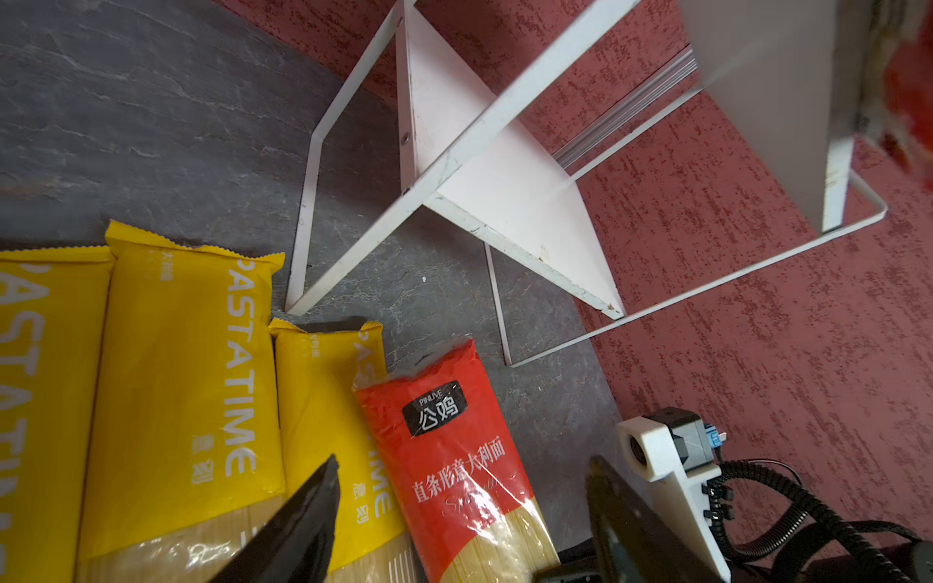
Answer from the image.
- what is distance of the slanted package near x=186, y=474 to the camera
[inches]
- 6.3 in
- Is the slanted package near x=186, y=474 to the gripper's left or to its right?
- left
- How much up-down offset separates the slanted package near x=186, y=474 from the TCP's approach line in the tool frame? [inches]
- down: 2.3 in
